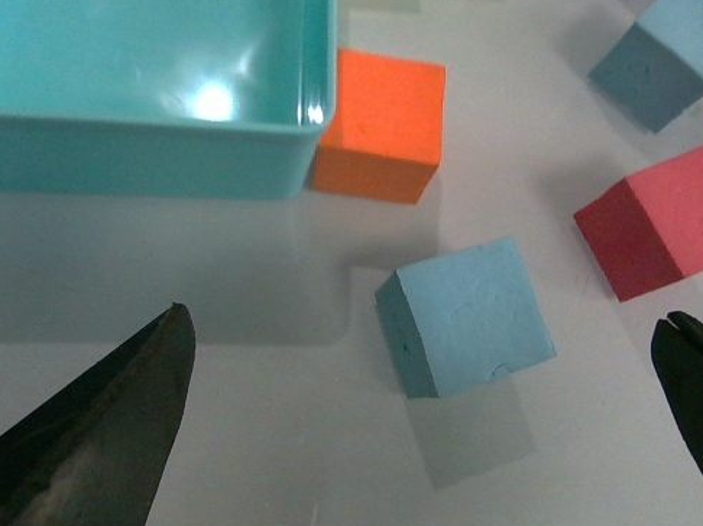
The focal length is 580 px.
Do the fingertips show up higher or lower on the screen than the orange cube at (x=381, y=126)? lower
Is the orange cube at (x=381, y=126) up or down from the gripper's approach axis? down
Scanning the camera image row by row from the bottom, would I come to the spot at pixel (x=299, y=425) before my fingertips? yes
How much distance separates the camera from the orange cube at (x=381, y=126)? ~288 millimeters
